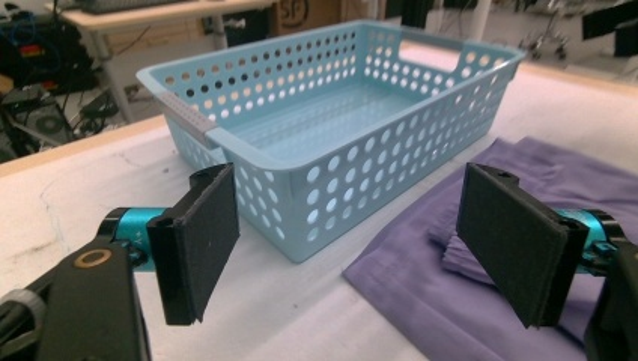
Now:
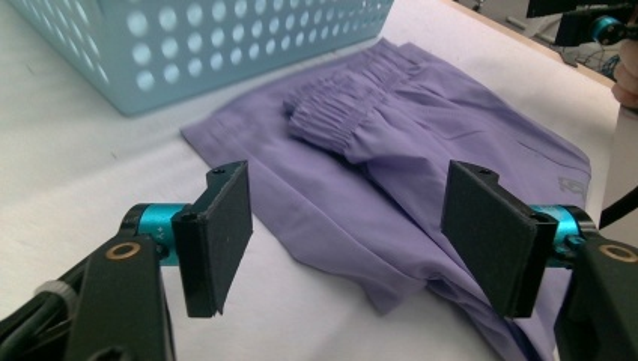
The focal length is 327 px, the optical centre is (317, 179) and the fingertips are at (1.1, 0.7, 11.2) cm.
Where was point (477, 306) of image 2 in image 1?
out of view
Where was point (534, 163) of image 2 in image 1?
out of view
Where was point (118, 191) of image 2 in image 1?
[307, 345]
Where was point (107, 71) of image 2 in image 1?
[284, 231]
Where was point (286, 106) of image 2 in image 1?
[432, 236]
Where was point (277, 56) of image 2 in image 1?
[406, 180]
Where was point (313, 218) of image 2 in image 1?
out of view
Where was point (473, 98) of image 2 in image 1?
[628, 195]
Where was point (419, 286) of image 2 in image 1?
out of view
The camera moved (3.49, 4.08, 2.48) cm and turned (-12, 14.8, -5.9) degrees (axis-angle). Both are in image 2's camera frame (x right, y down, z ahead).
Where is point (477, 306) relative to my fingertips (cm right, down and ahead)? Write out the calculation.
Same point in image 1: out of view, so can't triangulate
Depth by eye ≈ 13.9 cm
Right of the camera = (x - centre x) × depth / focal length = (477 - 317) × 13.9 / 327 = 6.8 cm
Down from the camera = (y - centre y) × depth / focal length = (306 - 179) × 13.9 / 327 = 5.4 cm
Offset = (right, down, depth) - fingertips = (6.8, 5.4, 13.9) - (1.1, 0.7, 11.2) = (5.7, 4.7, 2.7) cm
Between the fingers? no
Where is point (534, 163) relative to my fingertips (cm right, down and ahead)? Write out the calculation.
Same point in image 1: out of view, so can't triangulate
Depth by eye ≈ 23.7 cm
Right of the camera ≈ 15.9 cm
Down from the camera ≈ -1.2 cm
Offset = (right, down, depth) - fingertips = (15.9, -1.2, 23.7) - (1.1, 0.7, 11.2) = (14.8, -1.9, 12.5) cm
Between the fingers? no
